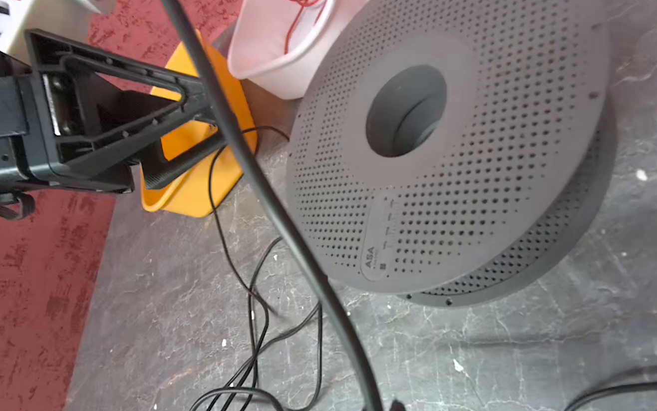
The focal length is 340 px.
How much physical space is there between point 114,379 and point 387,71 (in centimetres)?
56.0

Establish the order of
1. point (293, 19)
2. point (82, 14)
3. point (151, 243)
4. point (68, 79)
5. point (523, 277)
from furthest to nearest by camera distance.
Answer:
point (151, 243)
point (293, 19)
point (82, 14)
point (68, 79)
point (523, 277)

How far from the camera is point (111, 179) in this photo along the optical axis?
0.775 feet

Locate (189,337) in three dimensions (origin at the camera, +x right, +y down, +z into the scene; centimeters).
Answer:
(-15.9, 14.6, 41.4)

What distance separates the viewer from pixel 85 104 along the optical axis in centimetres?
20.6

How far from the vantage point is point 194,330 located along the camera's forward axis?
0.412 metres

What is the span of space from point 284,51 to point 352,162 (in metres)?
0.291

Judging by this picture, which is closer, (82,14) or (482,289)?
(482,289)

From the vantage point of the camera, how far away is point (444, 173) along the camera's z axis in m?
0.161

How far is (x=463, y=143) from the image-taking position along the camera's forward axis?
0.159 meters

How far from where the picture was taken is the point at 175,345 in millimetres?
431

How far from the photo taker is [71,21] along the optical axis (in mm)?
243

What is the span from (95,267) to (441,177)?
83.2 cm

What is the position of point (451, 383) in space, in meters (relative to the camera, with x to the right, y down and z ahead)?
(0.074, 0.101, 0.189)

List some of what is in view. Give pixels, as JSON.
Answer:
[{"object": "cable", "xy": [256, 388]}]

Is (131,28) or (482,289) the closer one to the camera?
(482,289)

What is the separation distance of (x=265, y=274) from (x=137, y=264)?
34.5 centimetres

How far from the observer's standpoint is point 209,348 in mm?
379
